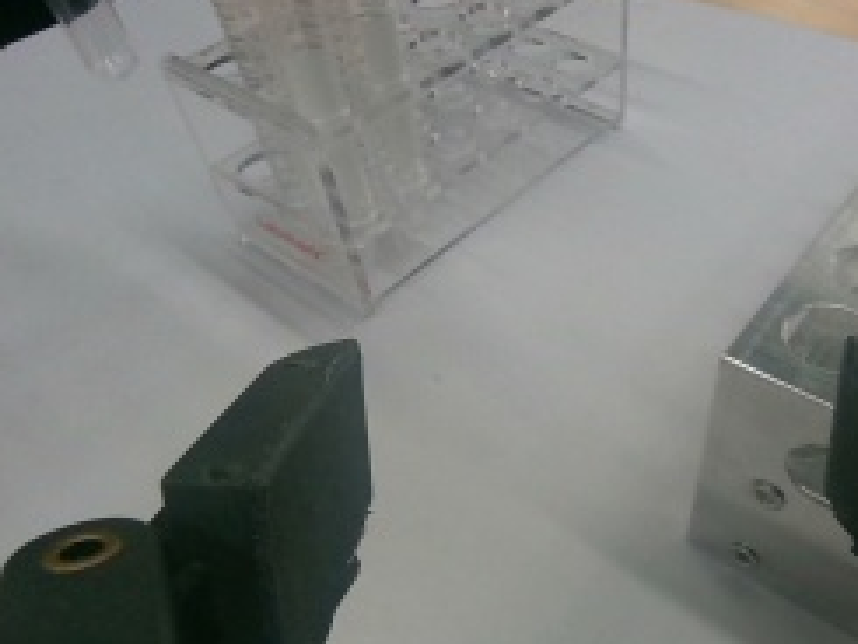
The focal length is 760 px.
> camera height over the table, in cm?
It's 18.8cm up.
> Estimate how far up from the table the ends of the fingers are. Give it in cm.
I'd estimate 9.5cm.
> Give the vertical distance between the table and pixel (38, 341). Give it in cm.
Its height is 0.0cm.
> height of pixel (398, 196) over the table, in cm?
It's 3.4cm up.
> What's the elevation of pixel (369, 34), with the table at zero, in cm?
Its height is 8.6cm.
